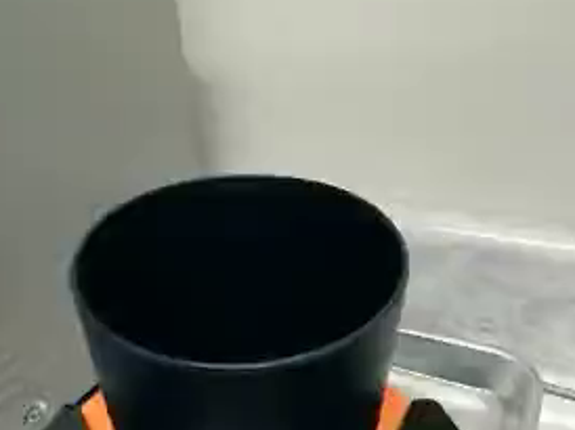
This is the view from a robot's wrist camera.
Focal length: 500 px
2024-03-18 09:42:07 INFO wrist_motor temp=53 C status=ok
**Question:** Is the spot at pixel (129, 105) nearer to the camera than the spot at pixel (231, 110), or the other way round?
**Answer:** the spot at pixel (129, 105)

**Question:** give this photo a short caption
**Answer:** dark cup held by a gripper

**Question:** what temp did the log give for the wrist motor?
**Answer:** 53 C

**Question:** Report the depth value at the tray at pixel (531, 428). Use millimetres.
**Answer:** about 262mm

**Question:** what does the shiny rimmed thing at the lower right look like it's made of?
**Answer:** metal or clear glass, hard to tell

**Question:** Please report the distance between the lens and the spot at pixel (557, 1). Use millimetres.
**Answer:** about 304mm

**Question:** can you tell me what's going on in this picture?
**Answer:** a dark, round, open-topped container sits between orange gripper fingers, with pale walls and a shiny tray-like thing behind it.

